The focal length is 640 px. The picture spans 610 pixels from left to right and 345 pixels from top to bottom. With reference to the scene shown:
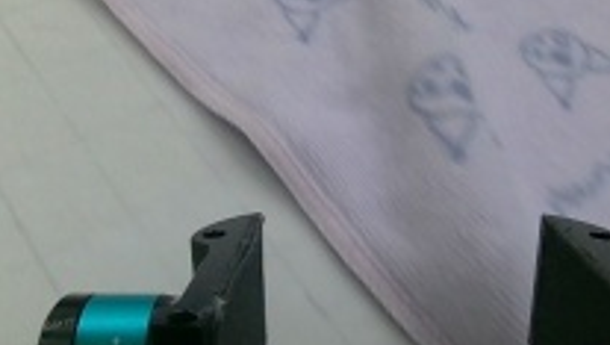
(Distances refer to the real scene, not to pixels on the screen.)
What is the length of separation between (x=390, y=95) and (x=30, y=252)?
0.091m

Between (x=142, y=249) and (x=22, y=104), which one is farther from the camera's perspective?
(x=22, y=104)

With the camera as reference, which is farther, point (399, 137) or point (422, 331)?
point (399, 137)

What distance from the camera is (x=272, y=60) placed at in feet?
0.552

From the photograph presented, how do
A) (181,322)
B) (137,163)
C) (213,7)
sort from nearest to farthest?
(181,322), (137,163), (213,7)

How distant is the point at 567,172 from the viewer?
0.506 ft

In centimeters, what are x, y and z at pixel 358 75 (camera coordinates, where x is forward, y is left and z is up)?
(16.8, -1.4, 2.5)

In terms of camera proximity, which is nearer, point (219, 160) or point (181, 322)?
point (181, 322)

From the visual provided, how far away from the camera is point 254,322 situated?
0.293 feet

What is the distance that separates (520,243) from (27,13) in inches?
5.26

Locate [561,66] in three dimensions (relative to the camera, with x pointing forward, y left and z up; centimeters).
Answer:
(17.9, -7.2, 3.0)

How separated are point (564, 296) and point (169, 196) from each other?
0.274 feet

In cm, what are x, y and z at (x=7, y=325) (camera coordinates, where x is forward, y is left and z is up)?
(11.7, 5.4, -2.8)

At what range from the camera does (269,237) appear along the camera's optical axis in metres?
0.135

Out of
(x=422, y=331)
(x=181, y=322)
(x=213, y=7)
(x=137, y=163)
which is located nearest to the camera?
(x=181, y=322)

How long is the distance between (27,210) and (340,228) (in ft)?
0.210

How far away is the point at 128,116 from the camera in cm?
15.2

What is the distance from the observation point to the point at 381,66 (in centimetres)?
17.1

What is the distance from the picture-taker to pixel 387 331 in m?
0.123

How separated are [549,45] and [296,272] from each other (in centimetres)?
10.7

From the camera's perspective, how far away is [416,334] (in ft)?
0.402

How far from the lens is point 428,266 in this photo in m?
0.133
